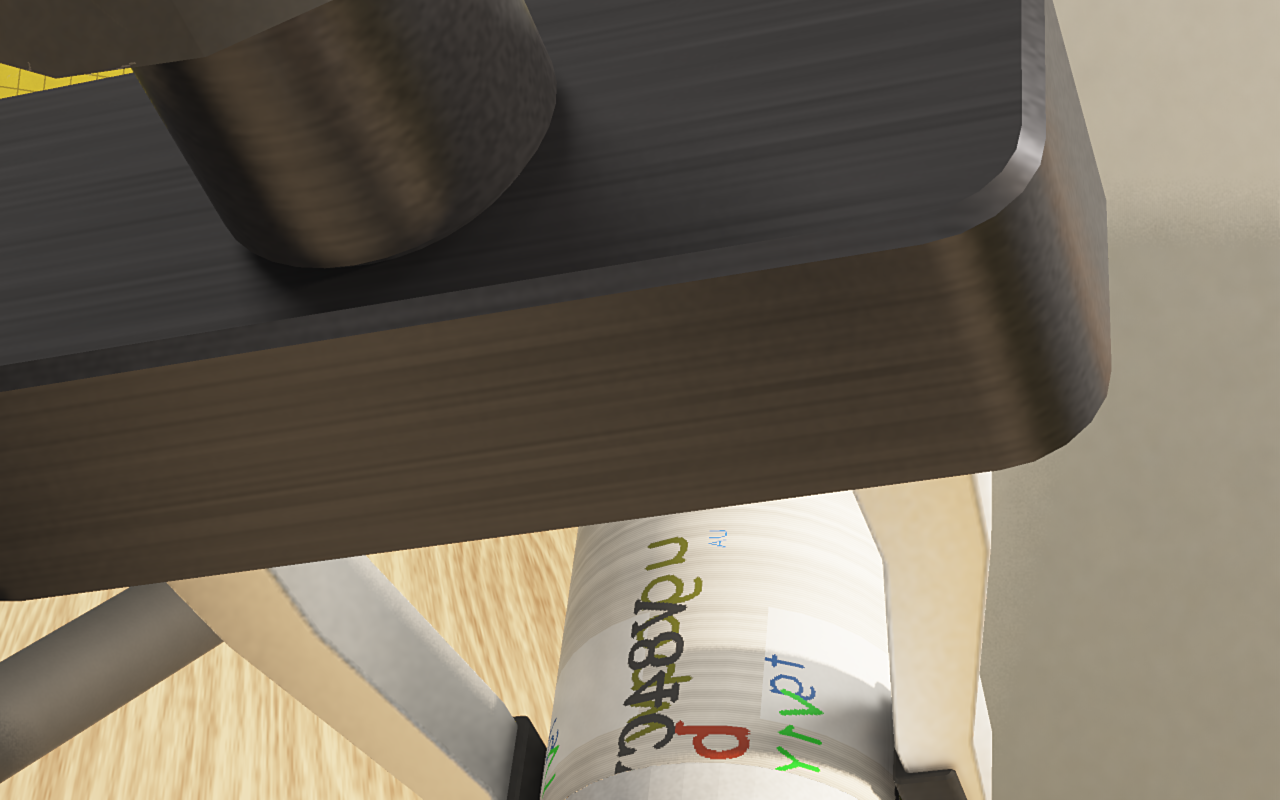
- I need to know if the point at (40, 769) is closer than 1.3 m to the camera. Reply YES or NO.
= YES
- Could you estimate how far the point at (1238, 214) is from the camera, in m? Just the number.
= 2.508
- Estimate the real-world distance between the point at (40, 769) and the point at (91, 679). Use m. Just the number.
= 0.230
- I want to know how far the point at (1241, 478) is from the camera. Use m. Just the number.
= 2.528
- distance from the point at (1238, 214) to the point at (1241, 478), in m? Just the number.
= 0.250
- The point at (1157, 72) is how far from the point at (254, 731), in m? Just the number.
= 1.856
